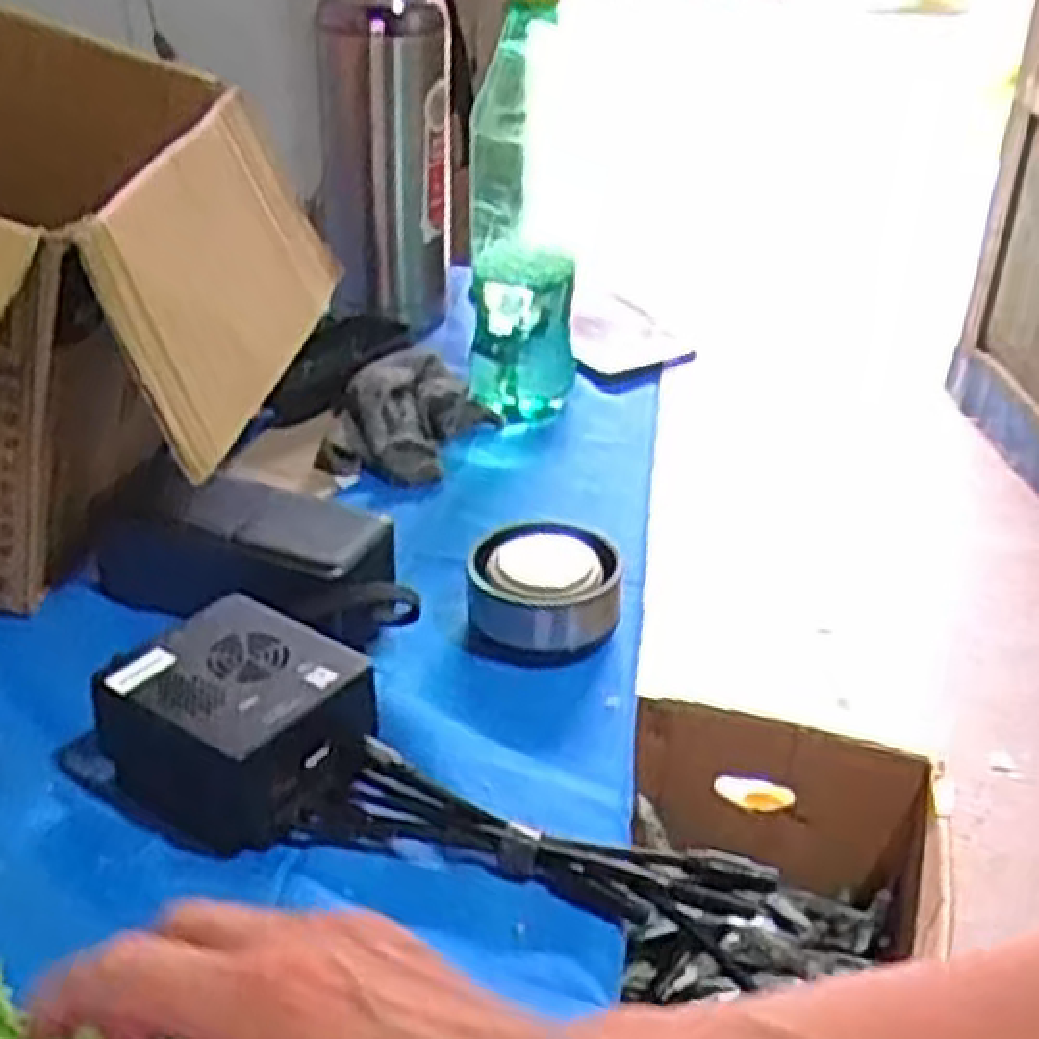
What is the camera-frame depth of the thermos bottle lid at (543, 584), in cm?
58.0
